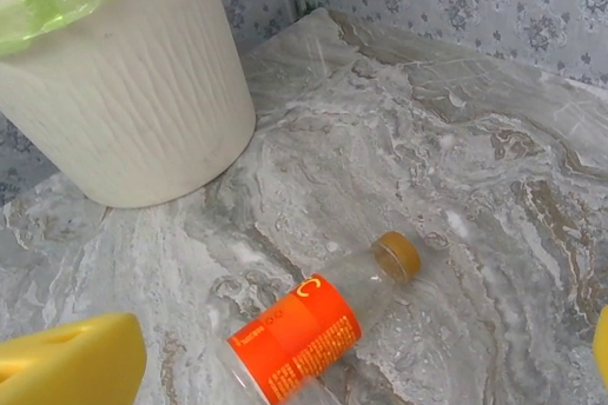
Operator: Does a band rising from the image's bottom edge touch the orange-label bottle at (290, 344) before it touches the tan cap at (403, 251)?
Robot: Yes
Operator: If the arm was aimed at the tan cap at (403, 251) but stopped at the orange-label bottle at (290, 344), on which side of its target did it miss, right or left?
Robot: Left
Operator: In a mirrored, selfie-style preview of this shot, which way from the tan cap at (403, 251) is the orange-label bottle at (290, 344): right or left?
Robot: Right
